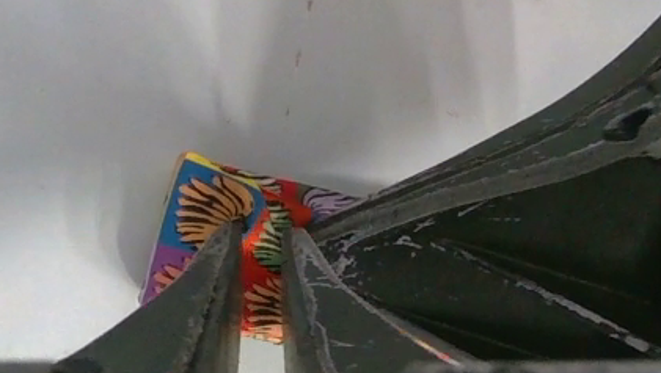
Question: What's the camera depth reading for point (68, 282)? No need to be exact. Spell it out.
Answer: One hundred fifty-one millimetres

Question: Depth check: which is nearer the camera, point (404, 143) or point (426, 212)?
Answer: Point (426, 212)

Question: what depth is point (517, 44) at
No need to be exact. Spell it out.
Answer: Two hundred twenty-eight millimetres

